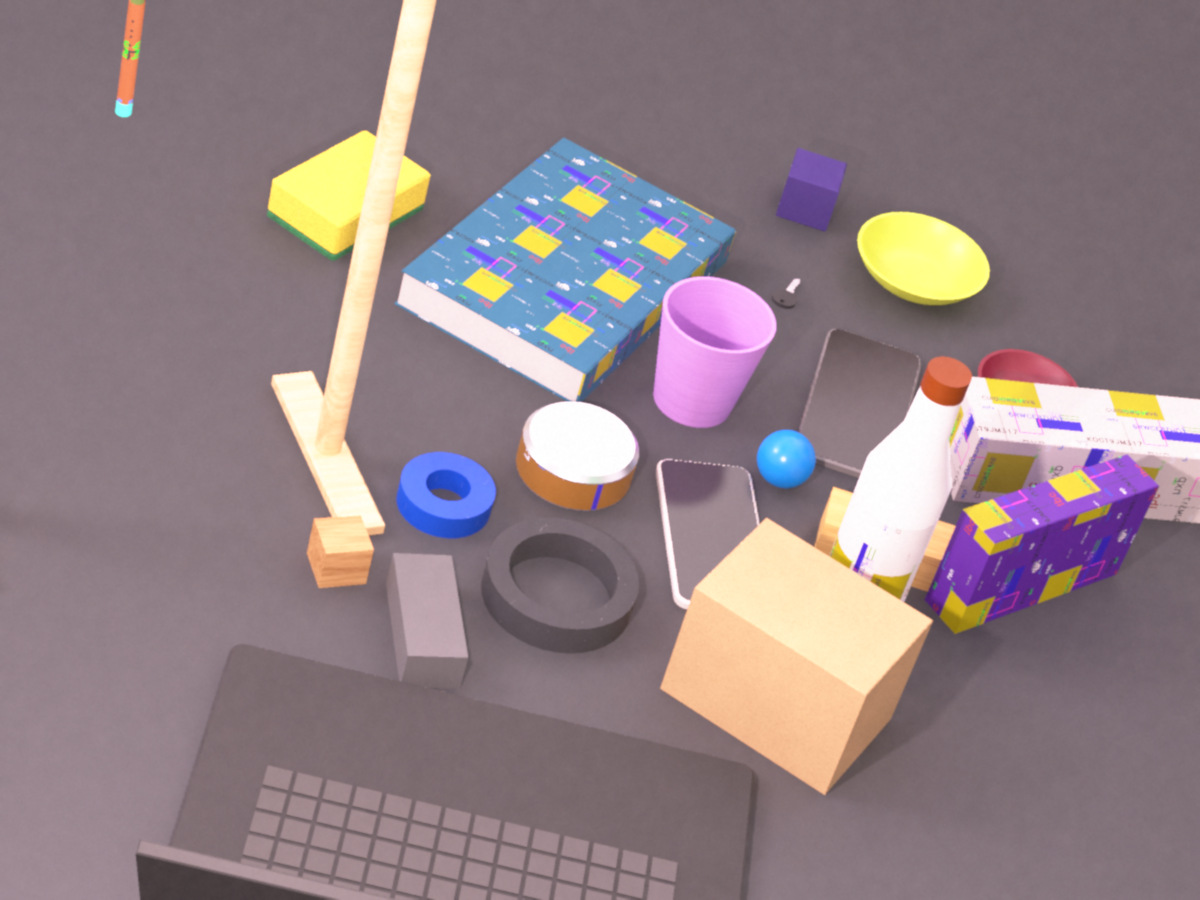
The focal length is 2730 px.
- which one closer to camera, the sponge at (337, 195) or the bottle at (904, 486)? Reply in plain English.
- The bottle.
- which one closer to camera, the block at (426, 620) or the book at (563, 269)? Reply in plain English.
- The block.
- which one closer to camera, the surface at (6, 734) or the surface at (653, 396)? Reply in plain English.
- The surface at (6, 734).
- which one closer to camera, the surface at (504, 803) or the surface at (1147, 328)? Reply in plain English.
- The surface at (504, 803).
- which one closer to camera, the surface at (859, 361) or the surface at (779, 690)? Reply in plain English.
- The surface at (779, 690).
- Would you say the surface at (1038, 570) lies more than 300 cm from where the camera is? Write 1 for yes and 0 for no.
- 0
